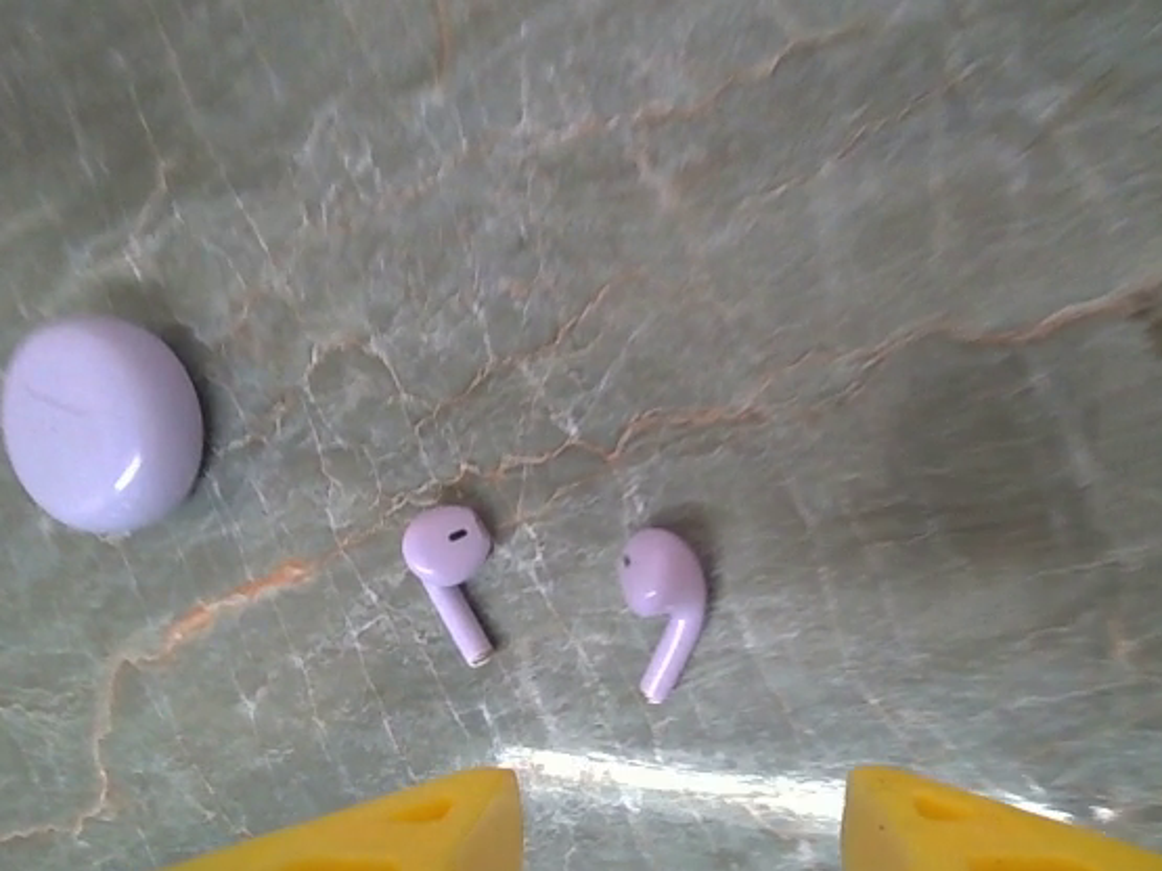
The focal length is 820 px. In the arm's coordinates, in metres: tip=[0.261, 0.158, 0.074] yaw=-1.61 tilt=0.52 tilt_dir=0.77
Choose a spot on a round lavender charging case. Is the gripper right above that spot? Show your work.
Round lavender charging case: at (99, 409)
Going straight down, the gripper lands at: (805, 659)
Error right in the image: about -0.147 m
Error up in the image: about 0.044 m
Image right, in the arm's axes = (cos(yaw), sin(yaw)) = (cos(-1.61), sin(-1.61)) = (-0.039, -0.999)
Image up, in the arm's axes = (-sin(yaw), cos(yaw)) = (0.999, -0.039)
Move = error right * image right + error up * image up = -0.147 * (-0.039, -0.999) + 0.044 * (0.999, -0.039) = (0.050, 0.145) m
Goal = tip + move = (0.261, 0.158) + (0.050, 0.145) = (0.311, 0.303) m
Distance to move = sqrt(0.050^2 + 0.145^2) = 0.153 m
Lined up (within 0.02 m)? 0.153 >= 0.02, so no
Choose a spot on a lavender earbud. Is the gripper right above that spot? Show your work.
Lavender earbud: at (662, 581)
Going straight down, the gripper lands at: (805, 659)
Error right in the image: about -0.024 m
Error up in the image: about 0.014 m
Image right, in the arm's axes = (cos(yaw), sin(yaw)) = (cos(-1.61), sin(-1.61)) = (-0.039, -0.999)
Image up, in the arm's axes = (-sin(yaw), cos(yaw)) = (0.999, -0.039)
Move = error right * image right + error up * image up = -0.024 * (-0.039, -0.999) + 0.014 * (0.999, -0.039) = (0.015, 0.023) m
Goal = tip + move = (0.261, 0.158) + (0.015, 0.023) = (0.276, 0.181) m
Distance to move = sqrt(0.015^2 + 0.023^2) = 0.027 m
Lined up (within 0.02 m)? 0.027 >= 0.02, so no
